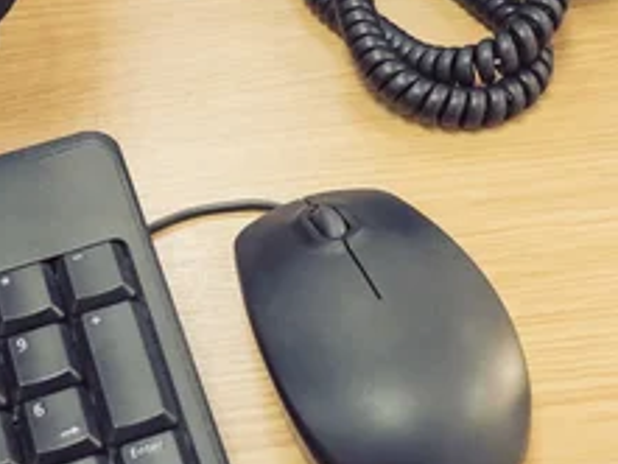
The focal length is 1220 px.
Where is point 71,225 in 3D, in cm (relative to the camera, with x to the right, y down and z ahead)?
(-7, 0, 38)

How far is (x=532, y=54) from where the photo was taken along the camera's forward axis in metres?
0.45

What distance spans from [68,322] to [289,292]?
0.06m

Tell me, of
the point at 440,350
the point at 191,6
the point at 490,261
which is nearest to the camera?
the point at 440,350

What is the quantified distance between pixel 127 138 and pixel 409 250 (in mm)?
132

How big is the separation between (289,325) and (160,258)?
73 millimetres

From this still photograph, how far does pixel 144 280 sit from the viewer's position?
14.5 inches

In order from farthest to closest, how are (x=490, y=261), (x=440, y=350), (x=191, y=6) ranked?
(x=191, y=6)
(x=490, y=261)
(x=440, y=350)

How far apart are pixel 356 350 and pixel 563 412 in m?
0.07

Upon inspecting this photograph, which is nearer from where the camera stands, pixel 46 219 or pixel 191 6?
pixel 46 219

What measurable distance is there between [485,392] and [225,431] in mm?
82

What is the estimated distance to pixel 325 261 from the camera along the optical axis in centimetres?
37

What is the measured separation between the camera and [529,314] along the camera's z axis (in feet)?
1.29

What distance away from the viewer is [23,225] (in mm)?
379

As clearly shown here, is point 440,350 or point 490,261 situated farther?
point 490,261

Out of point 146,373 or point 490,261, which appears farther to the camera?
point 490,261

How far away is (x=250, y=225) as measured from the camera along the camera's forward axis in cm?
41

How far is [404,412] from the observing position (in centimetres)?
33

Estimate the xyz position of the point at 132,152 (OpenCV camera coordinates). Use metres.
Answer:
(-0.06, -0.03, 0.45)

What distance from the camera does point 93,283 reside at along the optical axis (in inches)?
14.2

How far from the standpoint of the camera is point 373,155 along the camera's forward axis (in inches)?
17.4

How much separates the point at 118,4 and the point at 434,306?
0.21 m

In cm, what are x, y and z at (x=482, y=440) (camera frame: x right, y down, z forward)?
(5, 6, 33)
